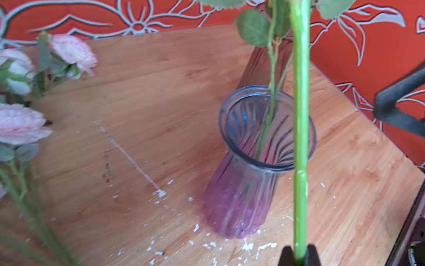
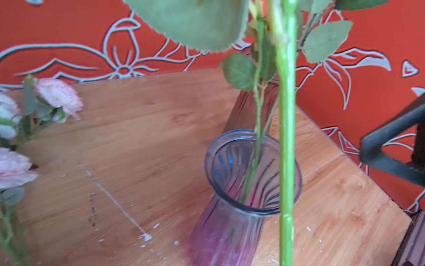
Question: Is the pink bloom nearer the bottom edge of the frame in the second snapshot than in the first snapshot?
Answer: yes

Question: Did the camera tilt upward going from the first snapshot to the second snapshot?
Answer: yes

